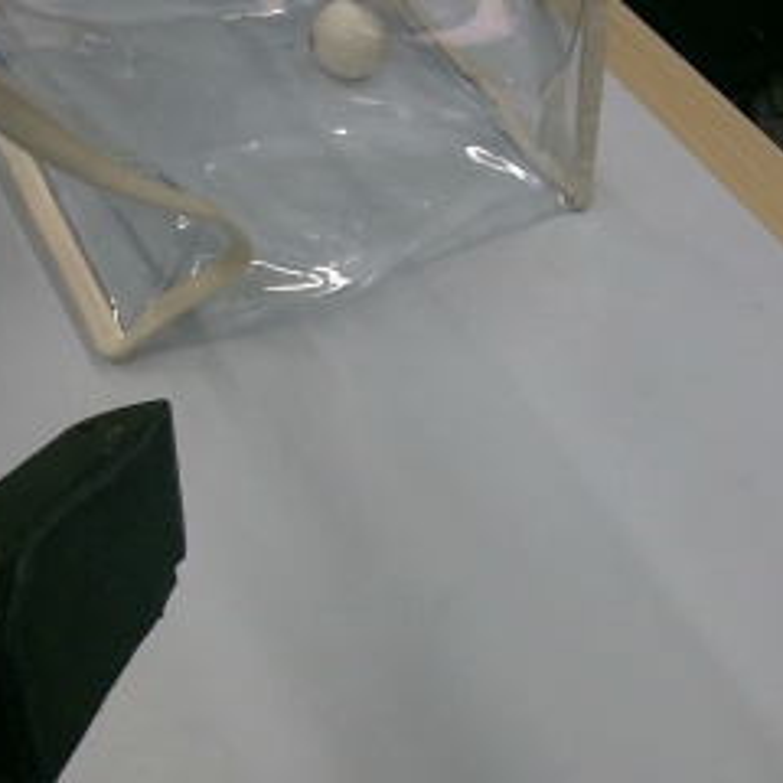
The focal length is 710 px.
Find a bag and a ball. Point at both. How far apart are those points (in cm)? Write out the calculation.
Bag: at (285, 181), depth ≈ 34.5 cm
Ball: at (347, 37), depth ≈ 40.5 cm
Offset across the image ≈ 10.3 cm
Depth offset = 40.5 - 34.5 = 6.0 cm
Distance = √(offset across the image² + depth offset²) = √(10.3² + 6.0²) = 11.9 cm
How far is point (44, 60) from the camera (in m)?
0.355
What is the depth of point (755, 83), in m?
1.560
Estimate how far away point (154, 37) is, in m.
0.378
